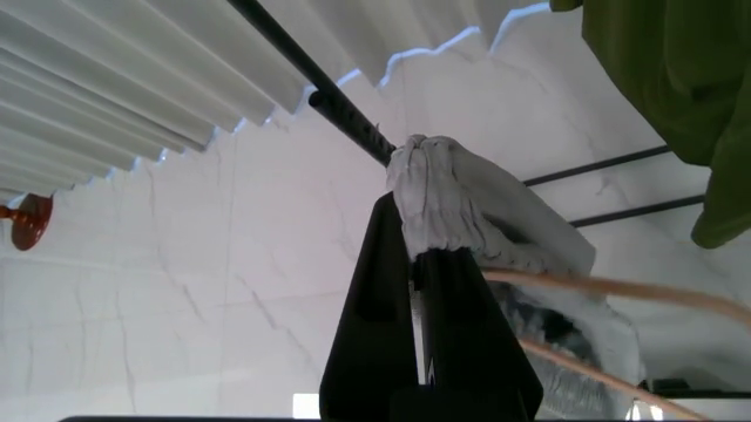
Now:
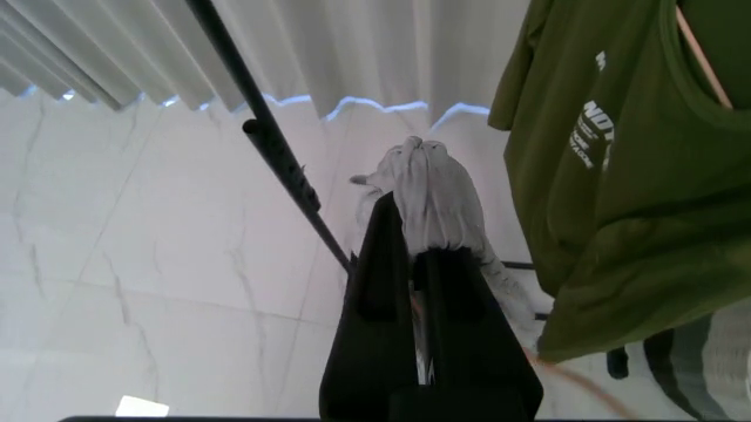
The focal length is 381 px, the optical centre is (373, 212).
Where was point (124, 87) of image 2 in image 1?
[200, 127]
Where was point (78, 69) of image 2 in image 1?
[161, 128]
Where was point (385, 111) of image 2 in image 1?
[436, 53]
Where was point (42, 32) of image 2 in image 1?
[126, 108]
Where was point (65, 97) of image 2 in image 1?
[162, 157]
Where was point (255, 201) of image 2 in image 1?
[343, 186]
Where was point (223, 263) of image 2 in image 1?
[335, 251]
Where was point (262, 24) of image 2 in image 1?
[290, 16]
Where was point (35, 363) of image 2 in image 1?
[220, 377]
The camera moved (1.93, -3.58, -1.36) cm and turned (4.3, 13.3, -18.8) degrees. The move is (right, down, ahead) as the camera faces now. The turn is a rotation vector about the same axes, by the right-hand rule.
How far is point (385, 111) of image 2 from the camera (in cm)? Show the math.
In image 1: (436, 53)
Lens distortion: small
With the camera's turn undone = (436, 53) rotated by (-4.3, -13.3, 18.8) degrees = (389, 102)
Shift in y = 102 − 111 = -9 px, too small to triangulate
Depth by eye ≈ 146.7 cm
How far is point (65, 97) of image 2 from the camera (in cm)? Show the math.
In image 1: (162, 157)
Lens distortion: small
With the camera's turn undone = (162, 157) rotated by (-4.3, -13.3, 18.8) degrees = (65, 88)
Shift in y = 88 − 97 = -9 px, too small to triangulate
Depth by eye ≈ 171.8 cm
